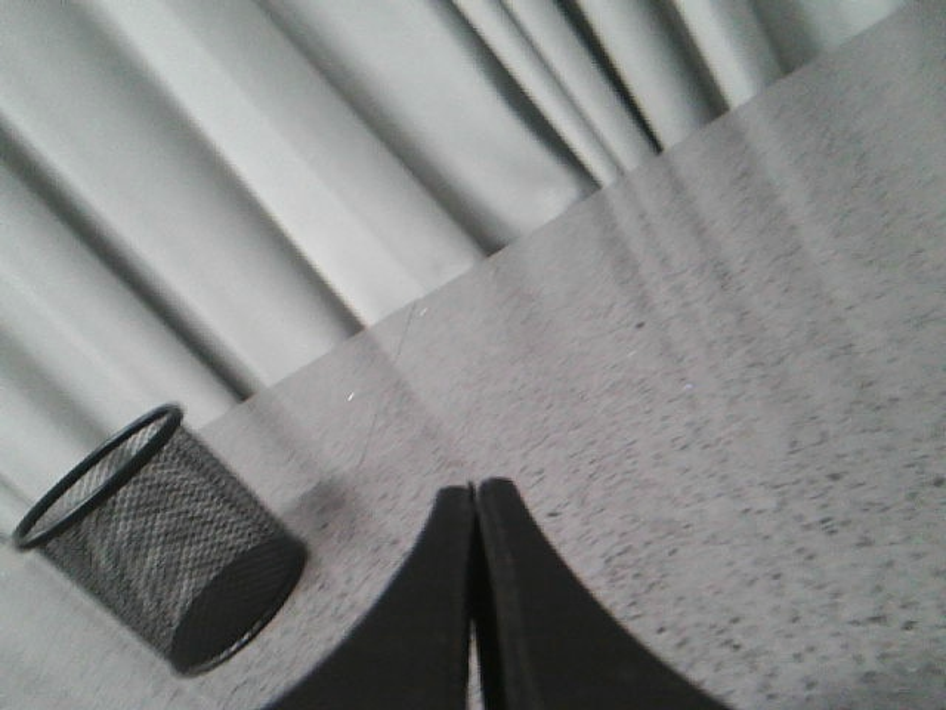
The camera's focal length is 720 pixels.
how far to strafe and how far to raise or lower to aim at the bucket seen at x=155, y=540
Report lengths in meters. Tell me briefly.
Translate 0.135 m to the left and 0.118 m down.
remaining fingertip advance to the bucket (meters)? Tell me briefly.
Close to 0.164 m.
